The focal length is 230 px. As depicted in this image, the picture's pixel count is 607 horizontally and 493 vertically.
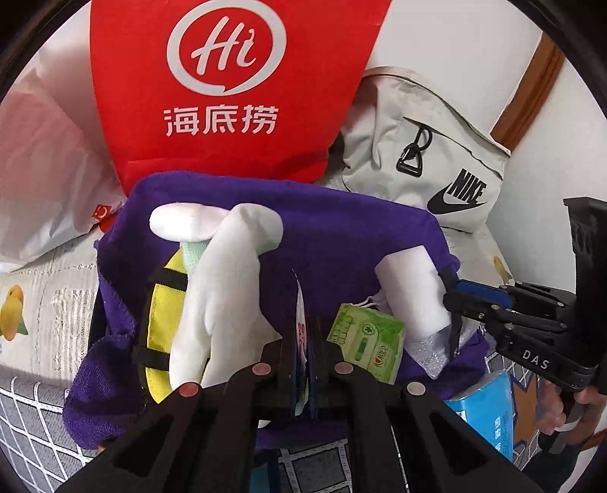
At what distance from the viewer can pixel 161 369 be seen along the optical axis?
9.8 cm

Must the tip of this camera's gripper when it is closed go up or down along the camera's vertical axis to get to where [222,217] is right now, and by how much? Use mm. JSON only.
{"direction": "up", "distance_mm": 58}

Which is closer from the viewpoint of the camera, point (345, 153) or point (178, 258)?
point (178, 258)

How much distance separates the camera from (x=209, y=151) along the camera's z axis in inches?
7.22

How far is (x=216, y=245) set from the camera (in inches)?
4.12

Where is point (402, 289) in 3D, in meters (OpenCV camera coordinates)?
(0.087, 0.022, 0.181)

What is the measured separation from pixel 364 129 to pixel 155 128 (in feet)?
0.706

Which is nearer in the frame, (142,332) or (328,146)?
(142,332)

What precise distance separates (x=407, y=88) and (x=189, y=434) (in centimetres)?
31.2

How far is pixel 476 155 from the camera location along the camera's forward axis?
0.230 m

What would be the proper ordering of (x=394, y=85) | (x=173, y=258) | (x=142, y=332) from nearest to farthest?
(x=142, y=332), (x=173, y=258), (x=394, y=85)

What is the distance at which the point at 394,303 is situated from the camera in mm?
193

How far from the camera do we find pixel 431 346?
0.185m

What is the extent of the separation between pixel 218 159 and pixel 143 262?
0.114m

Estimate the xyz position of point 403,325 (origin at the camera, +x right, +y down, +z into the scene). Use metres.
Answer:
(0.079, 0.047, 0.160)

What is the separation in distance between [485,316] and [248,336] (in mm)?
162

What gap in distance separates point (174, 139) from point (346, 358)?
221mm

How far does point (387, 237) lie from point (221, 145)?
0.197 metres

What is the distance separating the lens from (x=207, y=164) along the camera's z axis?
194 mm

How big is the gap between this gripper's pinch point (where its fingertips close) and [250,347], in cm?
3.8

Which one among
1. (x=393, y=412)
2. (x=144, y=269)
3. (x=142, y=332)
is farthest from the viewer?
(x=144, y=269)

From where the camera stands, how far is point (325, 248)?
0.224 meters

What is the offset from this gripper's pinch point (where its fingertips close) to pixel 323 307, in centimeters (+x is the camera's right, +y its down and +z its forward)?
(2.0, 0.2, 6.1)

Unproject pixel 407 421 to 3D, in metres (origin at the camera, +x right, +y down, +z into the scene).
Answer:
(0.032, 0.047, 0.053)

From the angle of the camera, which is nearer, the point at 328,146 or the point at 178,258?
the point at 178,258

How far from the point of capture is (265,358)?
0.276 feet

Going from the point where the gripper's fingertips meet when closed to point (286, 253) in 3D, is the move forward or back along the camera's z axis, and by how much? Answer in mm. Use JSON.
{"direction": "forward", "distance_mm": 80}
